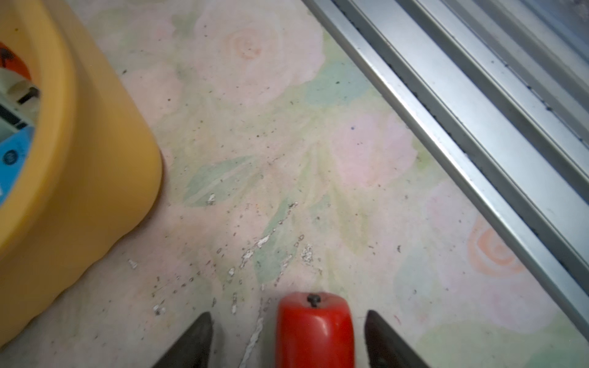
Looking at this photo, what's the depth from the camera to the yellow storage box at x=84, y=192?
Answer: about 0.075 m
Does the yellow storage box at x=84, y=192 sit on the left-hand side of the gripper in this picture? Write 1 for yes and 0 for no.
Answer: 1
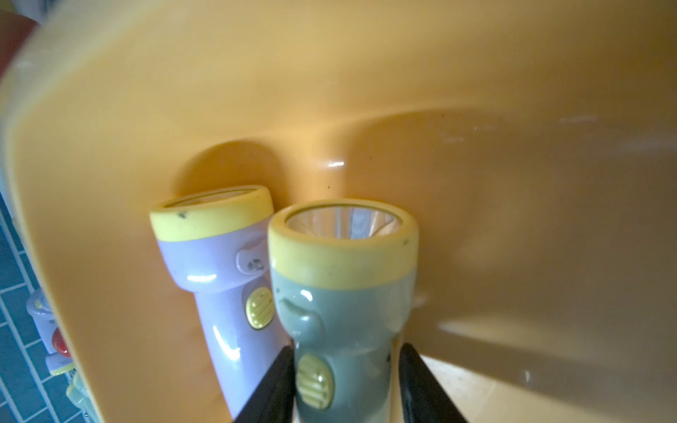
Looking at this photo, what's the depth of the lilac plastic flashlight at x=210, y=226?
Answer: about 0.085 m
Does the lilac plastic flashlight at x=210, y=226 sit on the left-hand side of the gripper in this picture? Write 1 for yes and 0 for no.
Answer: 1
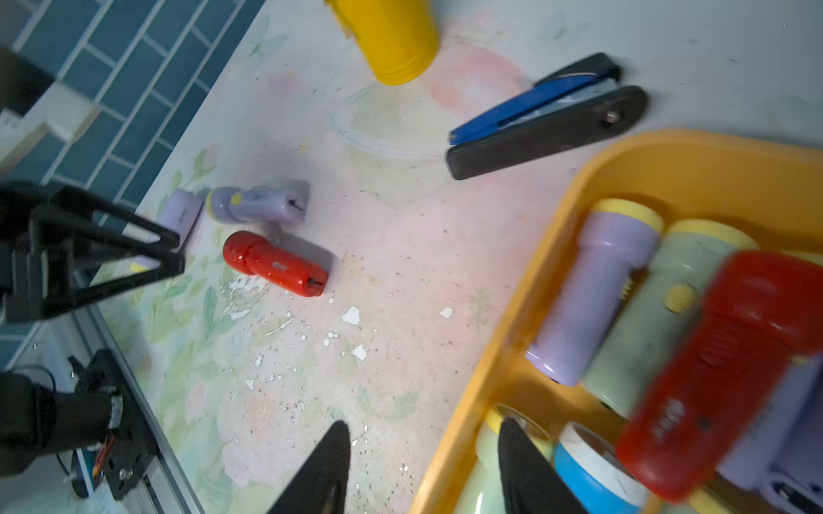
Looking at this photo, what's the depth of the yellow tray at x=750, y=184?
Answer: about 0.165 m
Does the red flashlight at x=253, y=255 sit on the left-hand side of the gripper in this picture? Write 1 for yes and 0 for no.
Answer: 1
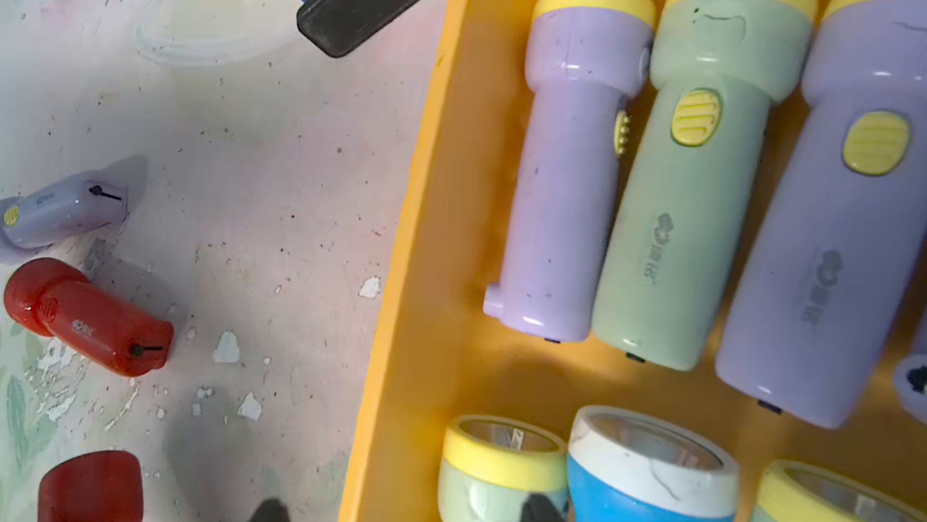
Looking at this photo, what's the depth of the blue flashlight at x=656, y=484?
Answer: about 0.157 m
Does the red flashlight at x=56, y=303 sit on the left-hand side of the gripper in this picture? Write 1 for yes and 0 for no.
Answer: 1
